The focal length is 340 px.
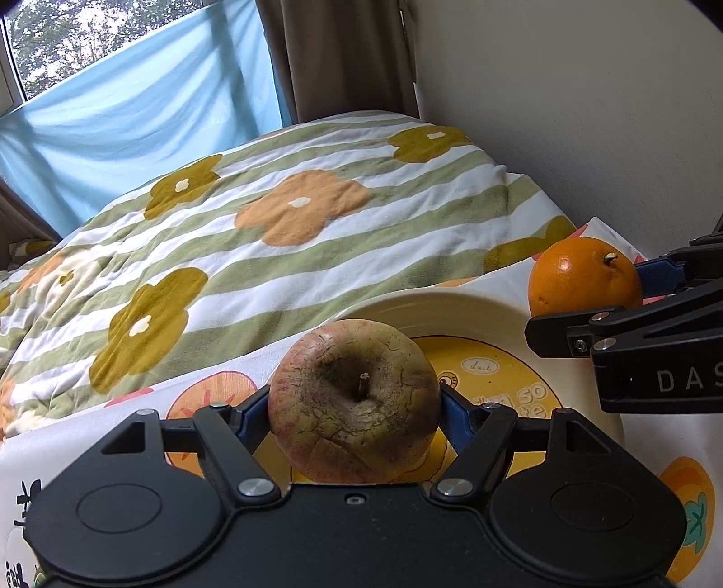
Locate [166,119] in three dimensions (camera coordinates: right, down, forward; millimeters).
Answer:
(-748, -768, 1016)

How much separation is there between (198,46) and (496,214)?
1226 mm

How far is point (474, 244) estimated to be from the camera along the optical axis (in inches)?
20.44

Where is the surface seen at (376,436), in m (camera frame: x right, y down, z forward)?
(0.007, 0.040, 0.105)

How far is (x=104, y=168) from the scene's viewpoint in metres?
1.009

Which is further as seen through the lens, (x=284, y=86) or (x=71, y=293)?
(x=284, y=86)

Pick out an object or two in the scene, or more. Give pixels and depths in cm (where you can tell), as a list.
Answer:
- cream bowl [475,308]: 19.7 cm
- white cloth [64,451]

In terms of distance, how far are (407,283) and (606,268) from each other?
37.7 cm

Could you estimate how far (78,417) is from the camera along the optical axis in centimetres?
21.9

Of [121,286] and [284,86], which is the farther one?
[284,86]

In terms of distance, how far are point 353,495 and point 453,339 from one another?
16.0cm

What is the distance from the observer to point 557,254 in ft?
0.415

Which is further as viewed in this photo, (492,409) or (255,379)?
(255,379)

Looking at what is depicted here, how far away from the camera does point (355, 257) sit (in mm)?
556

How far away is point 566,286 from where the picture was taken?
0.386 feet

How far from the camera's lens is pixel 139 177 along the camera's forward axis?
43.68 inches

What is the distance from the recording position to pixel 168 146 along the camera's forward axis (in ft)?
3.573

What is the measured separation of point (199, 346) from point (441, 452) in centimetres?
41.0
